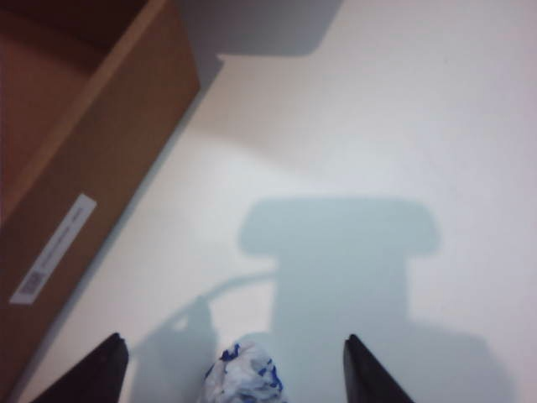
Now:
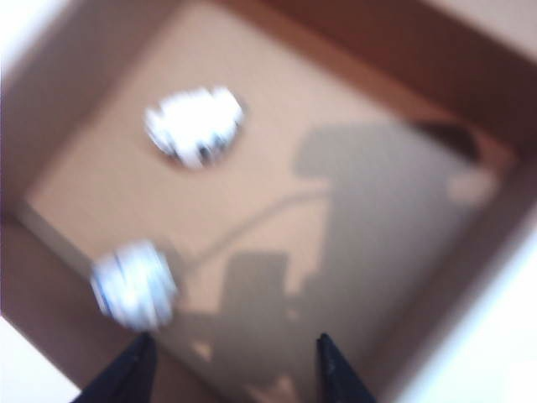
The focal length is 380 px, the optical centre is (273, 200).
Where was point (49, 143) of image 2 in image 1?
out of view
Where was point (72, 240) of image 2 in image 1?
out of view
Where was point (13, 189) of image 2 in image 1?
out of view
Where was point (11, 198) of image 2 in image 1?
out of view
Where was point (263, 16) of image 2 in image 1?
out of view
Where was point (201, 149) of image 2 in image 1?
out of view
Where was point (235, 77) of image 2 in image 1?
out of view
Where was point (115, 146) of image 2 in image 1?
out of view
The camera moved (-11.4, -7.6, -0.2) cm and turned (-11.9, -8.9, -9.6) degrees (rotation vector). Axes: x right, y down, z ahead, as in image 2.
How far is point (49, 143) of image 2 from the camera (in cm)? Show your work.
In image 1: out of view, so can't triangulate
Depth by eye ≈ 20.7 cm
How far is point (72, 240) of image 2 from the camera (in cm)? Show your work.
In image 1: out of view, so can't triangulate
Depth by eye ≈ 20.6 cm
